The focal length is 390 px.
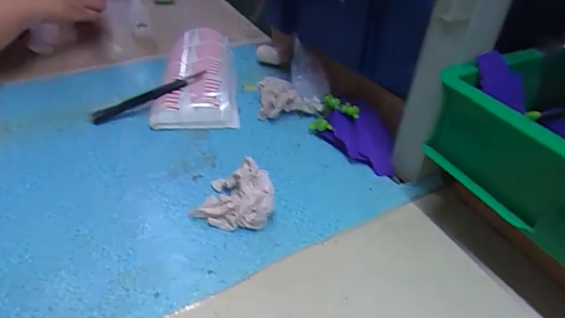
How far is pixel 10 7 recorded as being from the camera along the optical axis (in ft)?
1.54

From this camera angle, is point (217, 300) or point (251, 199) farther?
point (251, 199)

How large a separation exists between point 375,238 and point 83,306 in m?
0.25

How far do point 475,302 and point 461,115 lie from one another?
15.3 centimetres

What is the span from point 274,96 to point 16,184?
0.954ft

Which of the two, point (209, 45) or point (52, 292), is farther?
point (209, 45)

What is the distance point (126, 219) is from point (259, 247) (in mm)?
131

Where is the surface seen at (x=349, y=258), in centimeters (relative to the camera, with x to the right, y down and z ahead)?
(5.9, 8.7, 33.8)

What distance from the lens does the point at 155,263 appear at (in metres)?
0.33

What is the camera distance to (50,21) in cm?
61.9

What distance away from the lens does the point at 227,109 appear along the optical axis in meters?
0.47

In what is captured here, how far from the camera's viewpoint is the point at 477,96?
32.3cm

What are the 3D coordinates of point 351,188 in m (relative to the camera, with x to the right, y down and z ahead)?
(0.072, 0.031, 0.407)

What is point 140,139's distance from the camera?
44.9 cm

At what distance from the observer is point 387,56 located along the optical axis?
0.41 meters

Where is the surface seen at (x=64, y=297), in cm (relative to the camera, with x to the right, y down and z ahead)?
(-16.7, 10.6, 29.6)

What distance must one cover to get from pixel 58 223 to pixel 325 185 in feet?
0.85

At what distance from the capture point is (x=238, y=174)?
1.231 feet

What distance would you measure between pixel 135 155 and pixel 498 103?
1.198ft

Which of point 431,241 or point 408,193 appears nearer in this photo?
point 431,241

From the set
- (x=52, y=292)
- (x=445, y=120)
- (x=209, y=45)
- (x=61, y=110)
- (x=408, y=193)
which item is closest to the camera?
(x=52, y=292)

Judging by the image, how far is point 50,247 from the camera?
1.091 feet

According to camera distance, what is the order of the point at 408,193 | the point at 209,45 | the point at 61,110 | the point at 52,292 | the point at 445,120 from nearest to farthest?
the point at 52,292
the point at 445,120
the point at 408,193
the point at 61,110
the point at 209,45
